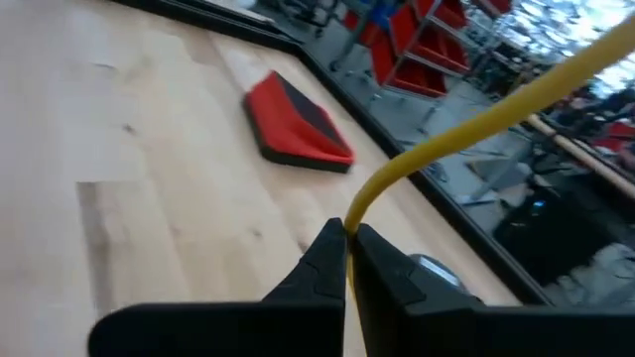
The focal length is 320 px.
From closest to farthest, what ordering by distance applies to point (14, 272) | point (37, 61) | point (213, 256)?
point (14, 272) < point (213, 256) < point (37, 61)

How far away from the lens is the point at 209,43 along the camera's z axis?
457mm

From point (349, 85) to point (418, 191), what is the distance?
307.2 centimetres

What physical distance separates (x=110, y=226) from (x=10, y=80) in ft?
0.494

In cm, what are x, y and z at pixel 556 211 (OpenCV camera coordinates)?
(149.5, 19.8, 201.0)

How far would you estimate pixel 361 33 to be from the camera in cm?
326.1

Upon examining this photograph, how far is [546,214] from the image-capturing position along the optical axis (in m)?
2.054

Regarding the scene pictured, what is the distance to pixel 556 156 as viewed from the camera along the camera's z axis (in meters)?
2.121

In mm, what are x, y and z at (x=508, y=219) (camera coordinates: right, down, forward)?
(1348, 280, 2274)

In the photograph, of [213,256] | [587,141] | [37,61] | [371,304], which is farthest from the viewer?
[587,141]

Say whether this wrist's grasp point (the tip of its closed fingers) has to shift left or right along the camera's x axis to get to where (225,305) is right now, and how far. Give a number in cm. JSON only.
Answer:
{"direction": "left", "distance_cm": 2.1}

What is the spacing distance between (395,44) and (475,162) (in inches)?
59.97

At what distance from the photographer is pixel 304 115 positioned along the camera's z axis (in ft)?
1.041

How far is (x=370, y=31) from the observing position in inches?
124.80

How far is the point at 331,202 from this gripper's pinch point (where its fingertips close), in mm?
202

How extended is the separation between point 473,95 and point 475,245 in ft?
16.660

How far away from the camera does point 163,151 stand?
0.254 m

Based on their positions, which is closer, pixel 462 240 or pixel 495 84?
pixel 462 240

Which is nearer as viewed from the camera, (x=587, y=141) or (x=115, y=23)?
(x=115, y=23)

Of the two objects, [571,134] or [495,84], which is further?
[495,84]

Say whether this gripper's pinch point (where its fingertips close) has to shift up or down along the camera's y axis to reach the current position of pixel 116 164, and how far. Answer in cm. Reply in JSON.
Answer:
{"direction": "up", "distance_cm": 3.0}

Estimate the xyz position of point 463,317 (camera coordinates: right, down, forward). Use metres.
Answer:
(0.018, 0.017, 0.040)

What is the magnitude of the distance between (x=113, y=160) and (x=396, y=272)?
22.5 centimetres

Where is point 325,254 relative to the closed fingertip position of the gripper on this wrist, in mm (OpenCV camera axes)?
(-9, 0, -30)

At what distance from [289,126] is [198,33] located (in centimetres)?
27.3

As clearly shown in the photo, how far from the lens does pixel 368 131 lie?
484 millimetres

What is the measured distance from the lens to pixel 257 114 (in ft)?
1.101
